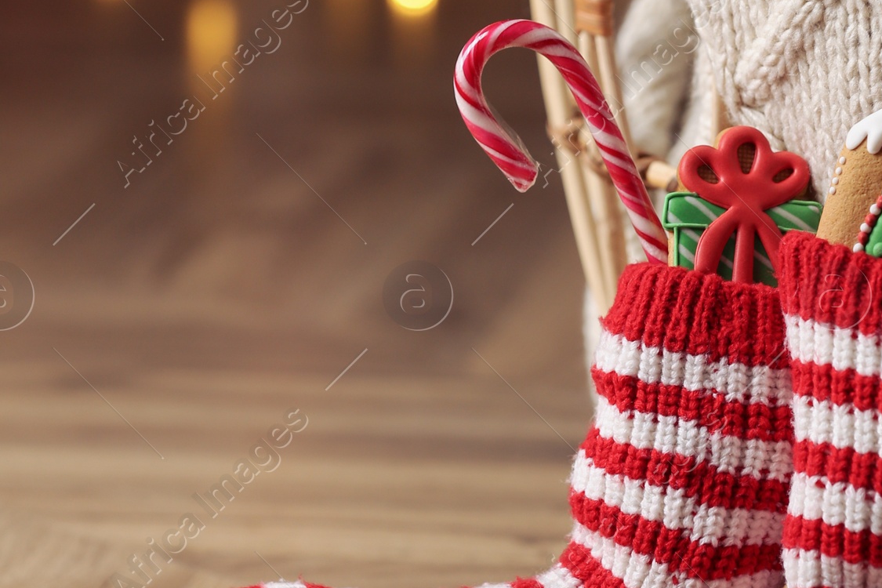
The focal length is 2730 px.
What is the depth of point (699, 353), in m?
0.936
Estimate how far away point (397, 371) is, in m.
1.329
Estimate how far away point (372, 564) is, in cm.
109.6
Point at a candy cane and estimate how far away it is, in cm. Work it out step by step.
Location: (586, 102)
Endpoints: (469, 40), (666, 245)
Size in the image = sqrt((666 - 469)^2 + (245 - 40)^2) = 284 px
True size: about 10.4 cm
Distance = focal length * true size / size in the image = 2730 * 10.4 / 284 = 100.0 cm
